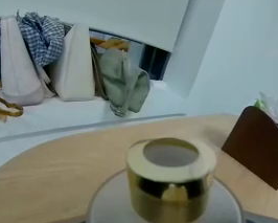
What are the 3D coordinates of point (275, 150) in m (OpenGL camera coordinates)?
(0.266, -0.068, -0.235)

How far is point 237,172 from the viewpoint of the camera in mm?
262

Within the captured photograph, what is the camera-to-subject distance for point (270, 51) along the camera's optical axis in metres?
1.348

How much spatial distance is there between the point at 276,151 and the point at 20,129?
665mm

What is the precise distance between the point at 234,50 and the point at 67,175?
127.8cm

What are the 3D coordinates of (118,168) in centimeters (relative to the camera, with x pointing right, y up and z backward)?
(-3.0, -7.9, -21.2)

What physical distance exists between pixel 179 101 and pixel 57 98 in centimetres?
66.5

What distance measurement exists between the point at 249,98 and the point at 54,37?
5.970 feet

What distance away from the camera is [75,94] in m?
0.529

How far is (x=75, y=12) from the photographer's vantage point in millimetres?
574

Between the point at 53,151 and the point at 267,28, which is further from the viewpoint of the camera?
the point at 267,28

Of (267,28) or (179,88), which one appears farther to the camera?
(267,28)

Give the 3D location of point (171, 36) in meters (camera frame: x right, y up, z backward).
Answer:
(0.189, 0.465, -0.929)

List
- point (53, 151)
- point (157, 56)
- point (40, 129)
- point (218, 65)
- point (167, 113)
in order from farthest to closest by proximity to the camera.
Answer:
point (157, 56), point (218, 65), point (167, 113), point (40, 129), point (53, 151)

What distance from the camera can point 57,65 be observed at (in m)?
0.479

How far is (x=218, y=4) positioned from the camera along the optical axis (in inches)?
30.21

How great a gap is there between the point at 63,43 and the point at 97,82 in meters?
0.172

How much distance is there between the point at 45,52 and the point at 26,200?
39.6 cm

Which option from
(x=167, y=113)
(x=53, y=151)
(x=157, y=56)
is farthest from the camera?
(x=157, y=56)

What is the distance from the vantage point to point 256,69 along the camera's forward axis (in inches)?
57.46

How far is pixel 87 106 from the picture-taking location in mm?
565

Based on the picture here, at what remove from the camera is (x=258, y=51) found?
4.331ft

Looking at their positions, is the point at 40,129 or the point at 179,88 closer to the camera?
the point at 40,129
